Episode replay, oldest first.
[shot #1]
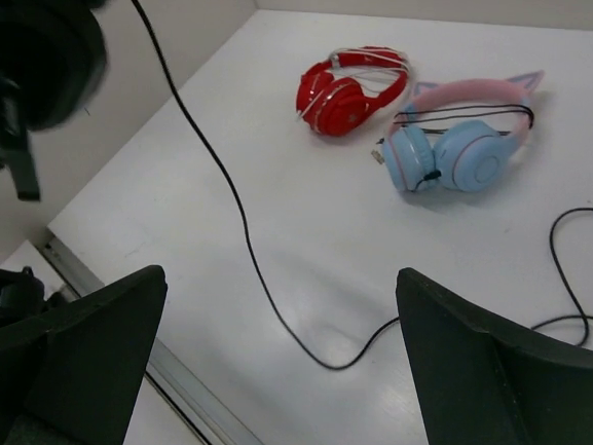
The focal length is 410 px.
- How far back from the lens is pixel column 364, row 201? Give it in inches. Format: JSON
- {"answer_in": 21.6}
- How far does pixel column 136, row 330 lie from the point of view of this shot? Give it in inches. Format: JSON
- {"answer_in": 4.8}
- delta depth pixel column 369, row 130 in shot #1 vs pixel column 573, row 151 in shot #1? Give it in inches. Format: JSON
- {"answer_in": 5.6}
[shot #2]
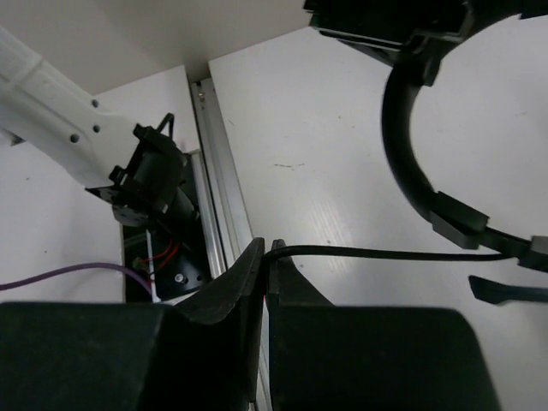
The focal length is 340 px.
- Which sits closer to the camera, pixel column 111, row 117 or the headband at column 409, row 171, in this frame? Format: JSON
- {"answer": "headband at column 409, row 171"}
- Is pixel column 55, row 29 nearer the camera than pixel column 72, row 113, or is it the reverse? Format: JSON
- {"answer": "pixel column 72, row 113"}
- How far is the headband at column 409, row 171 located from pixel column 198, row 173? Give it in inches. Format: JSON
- {"answer_in": 13.4}
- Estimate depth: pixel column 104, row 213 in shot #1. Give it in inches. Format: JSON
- {"answer_in": 29.7}
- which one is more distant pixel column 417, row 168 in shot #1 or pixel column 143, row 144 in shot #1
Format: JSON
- {"answer": "pixel column 143, row 144 in shot #1"}
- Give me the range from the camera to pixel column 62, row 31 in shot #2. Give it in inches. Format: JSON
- {"answer_in": 18.8}
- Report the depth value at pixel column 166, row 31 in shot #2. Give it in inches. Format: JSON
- {"answer_in": 20.4}
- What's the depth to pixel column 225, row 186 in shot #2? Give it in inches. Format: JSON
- {"answer_in": 18.0}
